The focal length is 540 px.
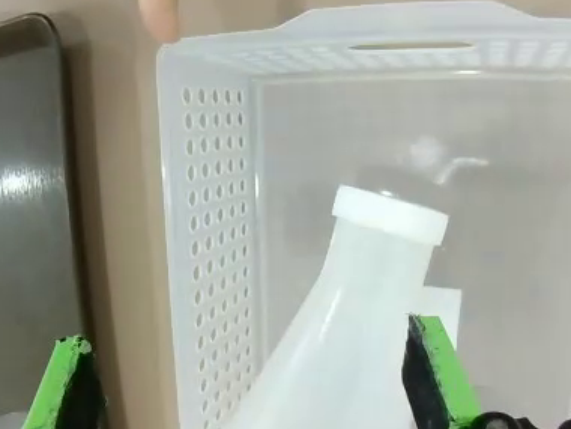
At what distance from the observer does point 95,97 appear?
13.24 inches

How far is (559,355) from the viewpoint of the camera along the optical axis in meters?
0.26

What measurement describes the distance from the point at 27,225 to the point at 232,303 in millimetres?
184

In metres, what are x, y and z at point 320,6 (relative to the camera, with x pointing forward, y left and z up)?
(0.274, -0.020, 0.110)

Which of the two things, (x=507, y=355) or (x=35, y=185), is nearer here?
(x=507, y=355)

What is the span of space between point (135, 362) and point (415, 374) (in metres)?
0.27

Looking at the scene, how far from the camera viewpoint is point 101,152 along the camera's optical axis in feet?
1.12

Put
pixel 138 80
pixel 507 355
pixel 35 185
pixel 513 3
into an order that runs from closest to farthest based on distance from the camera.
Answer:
pixel 513 3, pixel 507 355, pixel 138 80, pixel 35 185

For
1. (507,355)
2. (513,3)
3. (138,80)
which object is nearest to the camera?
(513,3)

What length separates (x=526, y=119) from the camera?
24.7 cm

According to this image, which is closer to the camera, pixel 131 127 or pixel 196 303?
pixel 196 303

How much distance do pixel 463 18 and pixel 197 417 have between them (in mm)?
221

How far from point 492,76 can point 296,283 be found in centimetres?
15.4

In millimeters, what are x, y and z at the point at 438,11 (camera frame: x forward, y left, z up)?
(186, -57, 74)

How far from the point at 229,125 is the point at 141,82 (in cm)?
8.2

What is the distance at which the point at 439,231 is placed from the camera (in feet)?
0.80

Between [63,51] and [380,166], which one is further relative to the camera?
[63,51]

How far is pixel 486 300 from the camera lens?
26.9 centimetres

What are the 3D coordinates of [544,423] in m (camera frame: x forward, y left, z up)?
(0.265, -0.146, -0.115)

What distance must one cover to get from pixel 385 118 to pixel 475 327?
0.12 metres

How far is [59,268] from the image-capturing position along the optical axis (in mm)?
365

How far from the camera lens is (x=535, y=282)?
25.8 centimetres

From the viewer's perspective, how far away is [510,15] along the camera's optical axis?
0.18m
